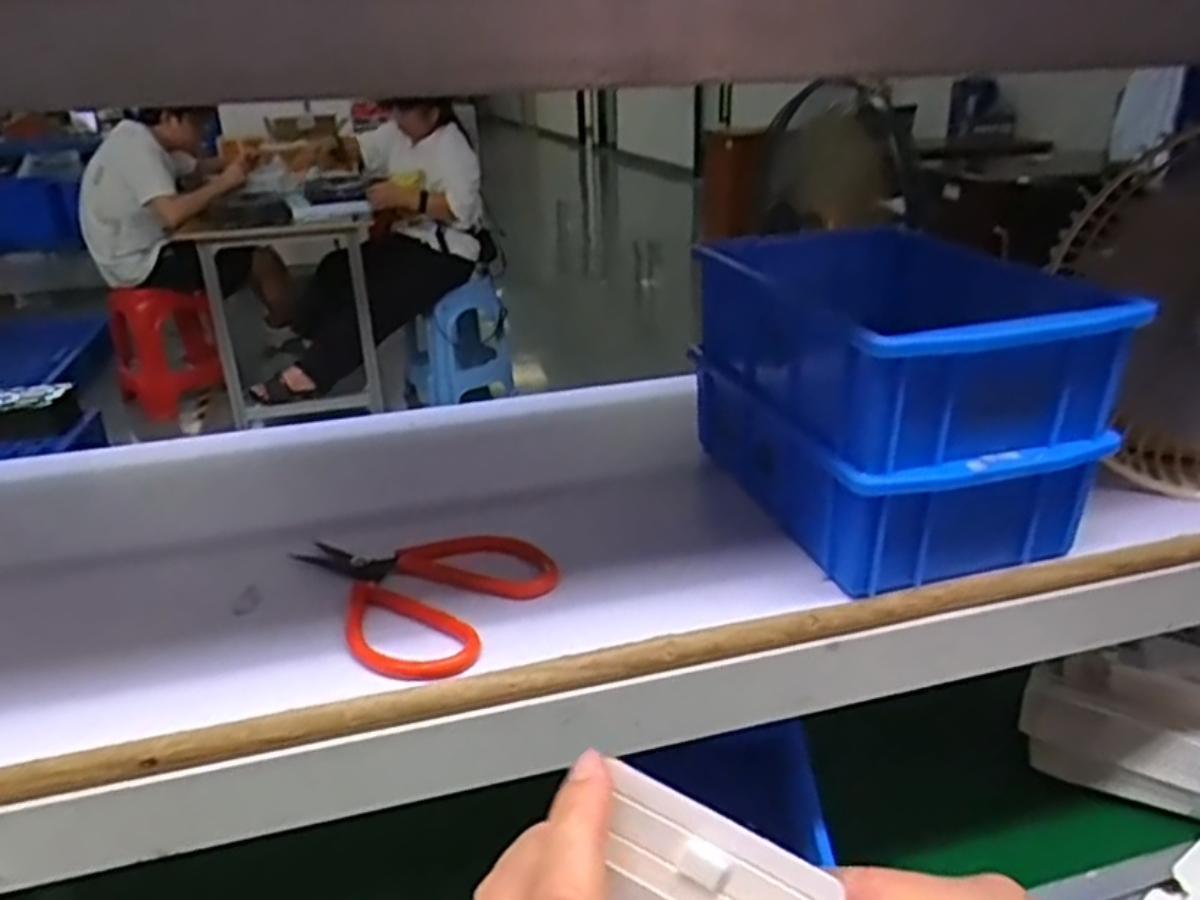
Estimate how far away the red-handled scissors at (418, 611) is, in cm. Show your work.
Opposite edges: (292, 559), (541, 549)
True size parallel to the image plane ≈ 11.5 cm
Size in the image = sqrt((541 - 292)^2 + (559 - 549)^2) = 249 px
Focal length ≈ 880 px
Distance = focal length * true size / size in the image = 880 * 11.5 / 249 = 40.6 cm
